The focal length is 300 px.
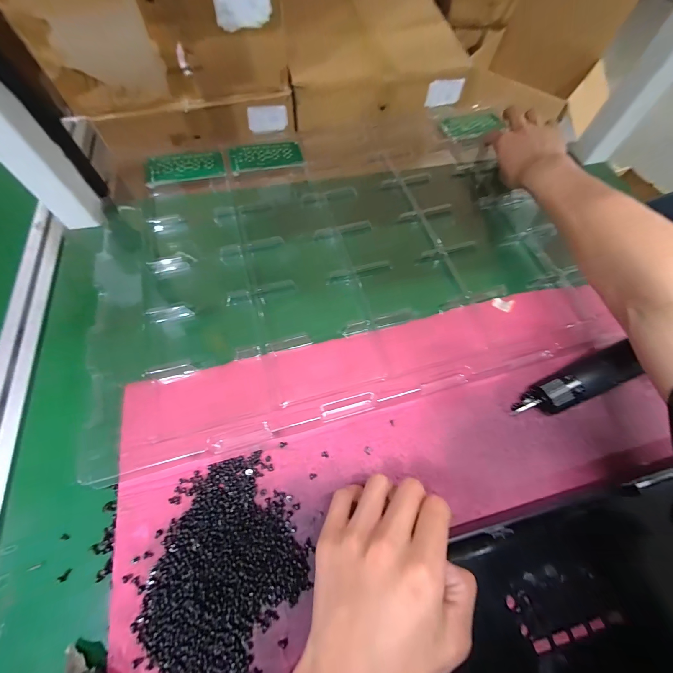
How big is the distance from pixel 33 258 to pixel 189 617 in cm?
41.9

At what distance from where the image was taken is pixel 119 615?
22.4cm

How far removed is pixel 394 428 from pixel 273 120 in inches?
34.67

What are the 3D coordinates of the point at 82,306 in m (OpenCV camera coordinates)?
(-0.299, -0.035, 0.357)

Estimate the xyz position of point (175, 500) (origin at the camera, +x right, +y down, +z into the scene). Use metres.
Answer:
(-0.136, 0.139, 0.257)

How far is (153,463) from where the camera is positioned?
0.878 ft

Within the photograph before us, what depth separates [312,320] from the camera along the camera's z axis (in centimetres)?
34.5

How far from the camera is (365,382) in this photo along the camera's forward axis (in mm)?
308

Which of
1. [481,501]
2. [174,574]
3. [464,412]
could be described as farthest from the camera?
[464,412]

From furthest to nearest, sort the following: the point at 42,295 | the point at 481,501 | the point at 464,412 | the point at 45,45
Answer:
1. the point at 45,45
2. the point at 42,295
3. the point at 464,412
4. the point at 481,501

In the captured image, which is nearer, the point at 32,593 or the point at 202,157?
the point at 32,593

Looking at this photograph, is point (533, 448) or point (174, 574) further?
point (533, 448)

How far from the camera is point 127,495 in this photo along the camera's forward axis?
25.8 centimetres

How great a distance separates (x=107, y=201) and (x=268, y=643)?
53.4cm

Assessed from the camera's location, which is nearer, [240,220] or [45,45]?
[240,220]

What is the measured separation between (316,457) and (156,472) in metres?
0.140

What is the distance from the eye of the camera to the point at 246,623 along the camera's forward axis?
0.222m

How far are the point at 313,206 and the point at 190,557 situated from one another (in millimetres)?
401

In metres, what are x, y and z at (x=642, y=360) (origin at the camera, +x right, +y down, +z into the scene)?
(0.234, 0.018, 0.232)

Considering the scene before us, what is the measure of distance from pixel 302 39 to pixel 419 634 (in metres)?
1.199

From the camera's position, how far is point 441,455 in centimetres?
28.1

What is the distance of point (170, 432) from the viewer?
284 mm

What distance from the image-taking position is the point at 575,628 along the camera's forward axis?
0.751ft
